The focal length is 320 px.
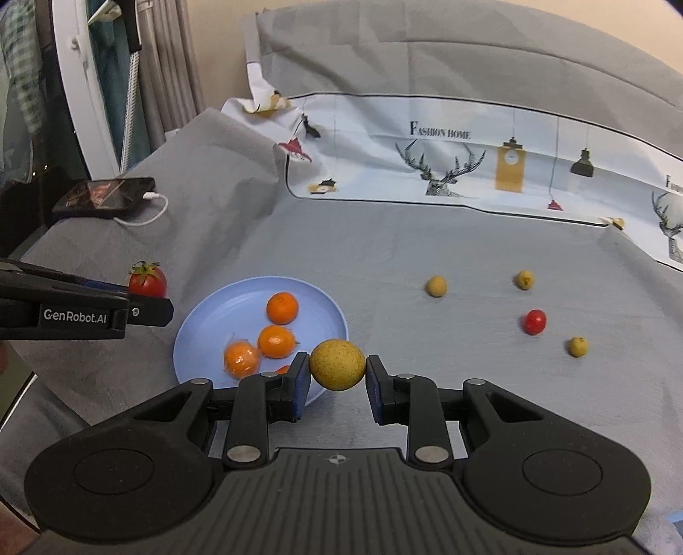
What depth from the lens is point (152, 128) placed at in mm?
754

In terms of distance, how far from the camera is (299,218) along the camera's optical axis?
1.835 ft

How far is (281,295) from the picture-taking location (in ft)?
1.24

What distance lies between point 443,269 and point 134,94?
80.6cm

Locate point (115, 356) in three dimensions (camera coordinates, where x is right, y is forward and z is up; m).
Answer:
(-0.234, 0.269, -0.073)

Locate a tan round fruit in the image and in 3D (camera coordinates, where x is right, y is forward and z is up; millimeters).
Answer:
(337, 364), at (-1, 128, -32)

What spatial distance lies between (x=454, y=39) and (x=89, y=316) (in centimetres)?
70.0

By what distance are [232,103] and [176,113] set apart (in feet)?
1.51

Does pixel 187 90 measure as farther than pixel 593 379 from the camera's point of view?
Yes

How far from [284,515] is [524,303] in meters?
0.43

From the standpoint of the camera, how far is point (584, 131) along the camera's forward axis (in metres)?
0.45

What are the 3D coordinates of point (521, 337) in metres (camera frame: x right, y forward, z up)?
(0.227, 0.350, -0.064)

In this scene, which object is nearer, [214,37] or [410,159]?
[410,159]

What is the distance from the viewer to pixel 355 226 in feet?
1.76

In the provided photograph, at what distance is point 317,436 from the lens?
0.932 ft

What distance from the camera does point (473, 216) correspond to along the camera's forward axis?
0.53 m

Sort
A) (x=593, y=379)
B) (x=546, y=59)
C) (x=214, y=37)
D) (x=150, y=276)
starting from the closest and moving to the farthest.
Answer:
(x=150, y=276)
(x=593, y=379)
(x=546, y=59)
(x=214, y=37)

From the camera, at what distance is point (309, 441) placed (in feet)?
0.92

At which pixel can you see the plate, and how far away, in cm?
[201,325], 36.6 cm

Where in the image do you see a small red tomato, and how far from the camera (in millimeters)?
[535,321], 341 millimeters
